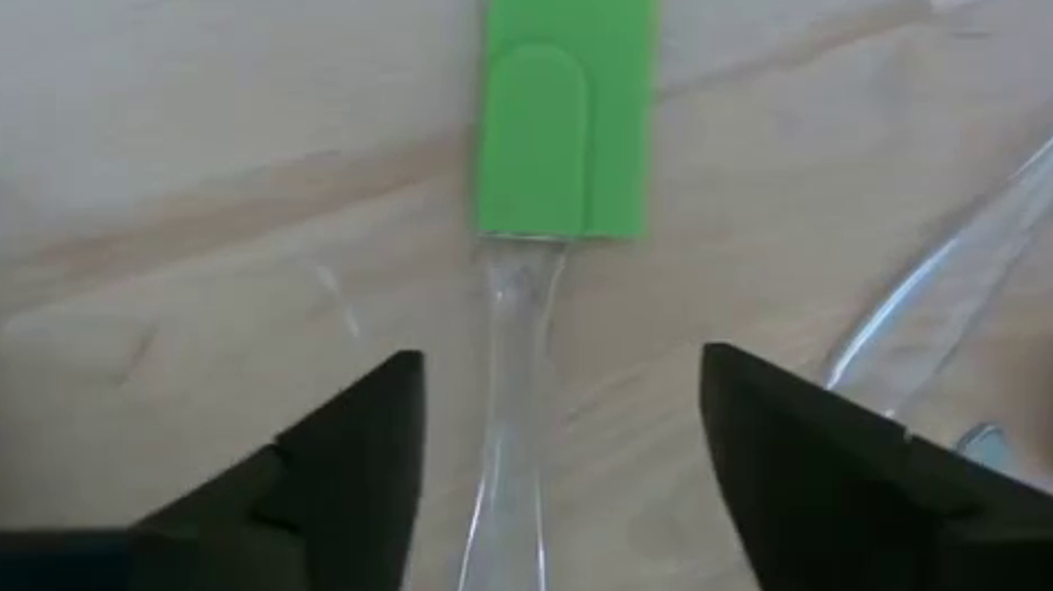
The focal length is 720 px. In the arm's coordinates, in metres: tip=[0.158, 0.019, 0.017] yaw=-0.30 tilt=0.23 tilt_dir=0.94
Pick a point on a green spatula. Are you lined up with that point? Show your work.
Green spatula: pixel (565, 72)
Going straight down, the gripper lands at: (527, 316)
Gap right in the image ≈ 0.007 m
Gap up in the image ≈ 0.048 m
Image right, in the arm's axes = (cos(yaw), sin(yaw)) = (cos(-0.30), sin(-0.30)) = (0.955, -0.296)
Image up, in the arm's axes = (-sin(yaw), cos(yaw)) = (0.296, 0.955)
Move = gap right × image right + gap up × image up = 0.007 × (0.955, -0.296) + 0.048 × (0.296, 0.955) = (0.021, 0.044) m
Goal = tip + move = (0.158, 0.019) + (0.021, 0.044) = (0.179, 0.063) m
Length of the move = √(0.021² + 0.044²) = 0.049 m
Lined up (within 0.02 m)? 0.049 ≥ 0.02, so no
